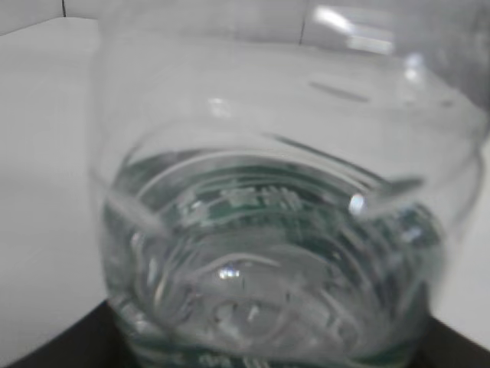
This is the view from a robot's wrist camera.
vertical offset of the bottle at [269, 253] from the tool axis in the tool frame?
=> 1.2 in down.
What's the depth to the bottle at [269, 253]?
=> 7.5 in.
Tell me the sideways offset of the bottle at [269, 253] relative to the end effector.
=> 0.4 in to the right.
